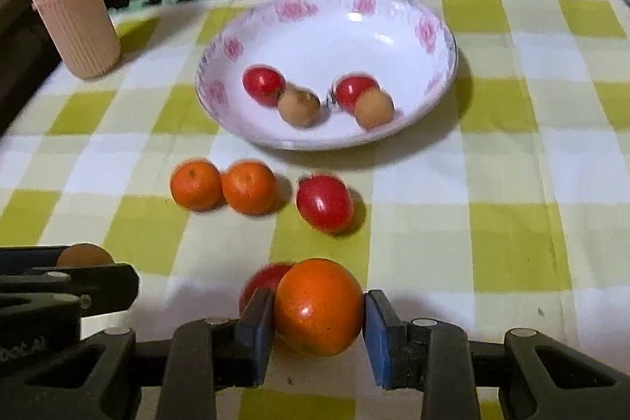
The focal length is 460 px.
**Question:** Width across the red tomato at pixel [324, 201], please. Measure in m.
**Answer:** 0.031

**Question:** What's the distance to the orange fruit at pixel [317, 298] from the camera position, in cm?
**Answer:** 12.5

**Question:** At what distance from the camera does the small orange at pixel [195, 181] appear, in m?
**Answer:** 0.262

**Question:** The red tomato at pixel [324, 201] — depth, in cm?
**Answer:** 24.1

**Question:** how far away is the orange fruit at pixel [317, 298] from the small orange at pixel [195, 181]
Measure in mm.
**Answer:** 158

